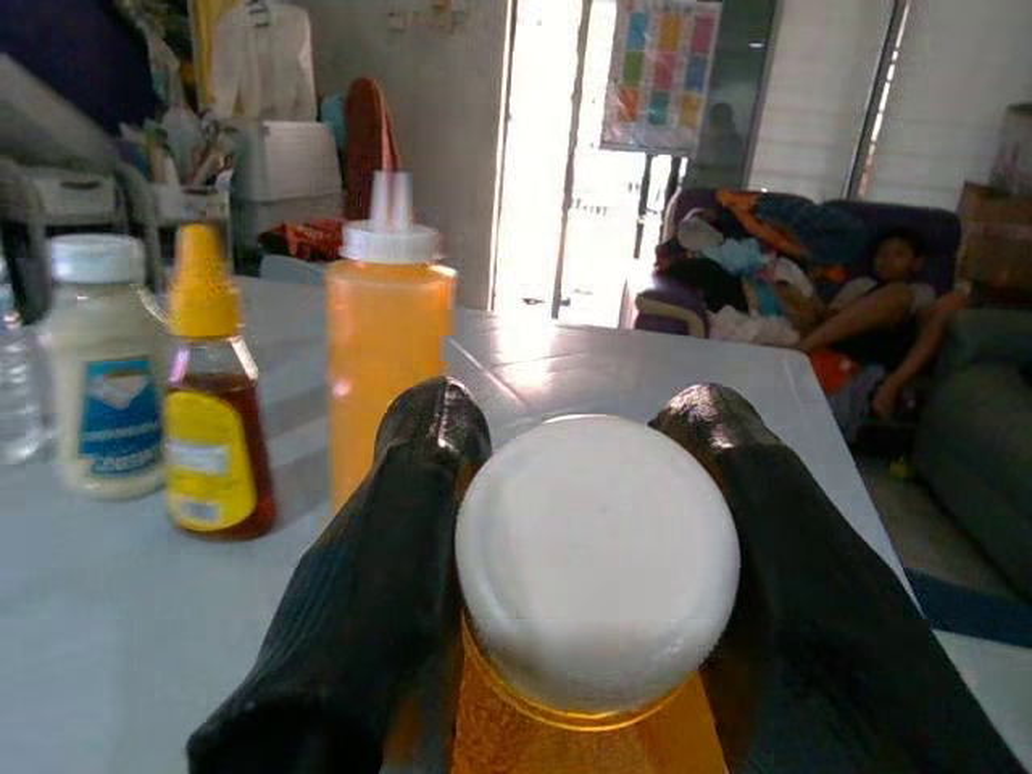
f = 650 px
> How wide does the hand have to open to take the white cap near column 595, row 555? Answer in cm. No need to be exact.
3 cm
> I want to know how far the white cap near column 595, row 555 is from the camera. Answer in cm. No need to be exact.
6 cm
